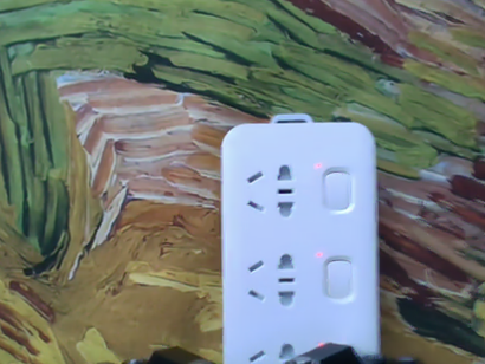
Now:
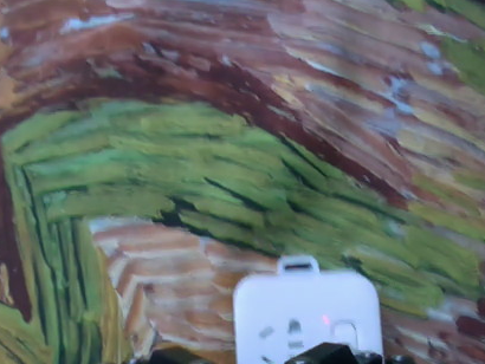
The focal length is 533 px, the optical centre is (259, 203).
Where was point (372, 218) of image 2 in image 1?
[364, 75]
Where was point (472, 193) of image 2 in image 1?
[470, 51]
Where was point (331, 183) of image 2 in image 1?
[322, 39]
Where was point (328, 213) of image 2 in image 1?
[318, 70]
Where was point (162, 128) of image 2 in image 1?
out of view
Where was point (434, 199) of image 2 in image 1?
[428, 55]
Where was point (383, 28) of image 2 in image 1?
out of view
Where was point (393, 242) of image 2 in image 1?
[384, 101]
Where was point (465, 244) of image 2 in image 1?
[460, 102]
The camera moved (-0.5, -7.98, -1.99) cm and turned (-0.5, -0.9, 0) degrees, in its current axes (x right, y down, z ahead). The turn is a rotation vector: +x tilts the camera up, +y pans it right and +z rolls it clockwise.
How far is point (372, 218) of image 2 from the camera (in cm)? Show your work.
In image 1: (364, 75)
Lens distortion: small
With the camera's turn undone = (364, 75) rotated by (0.5, 0.9, 0) degrees = (373, 70)
Disparity in y = 70 - 218 = -148 px
Pixels from centre = 70 - 203 = -133 px
Depth = (focal length * move down - pixels from centre * move ahead) / disparity = (533 * (-7.98) - (-133) * (-1.99)) / (-148) = (-4253.34 - 264.67) / (-148) = -4518.01 / (-148) = 30.5 cm
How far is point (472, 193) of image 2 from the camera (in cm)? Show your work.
In image 1: (470, 51)
Lens distortion: small
With the camera's turn undone = (470, 51) rotated by (0.5, 0.9, 0) degrees = (480, 45)
Disparity in y = 45 - 193 = -148 px
Pixels from centre = 45 - 203 = -158 px
Depth = (focal length * move down - pixels from centre * move ahead) / disparity = (533 * (-7.98) - (-158) * (-1.99)) / (-148) = (-4253.34 - 314.42) / (-148) = -4567.76 / (-148) = 30.9 cm
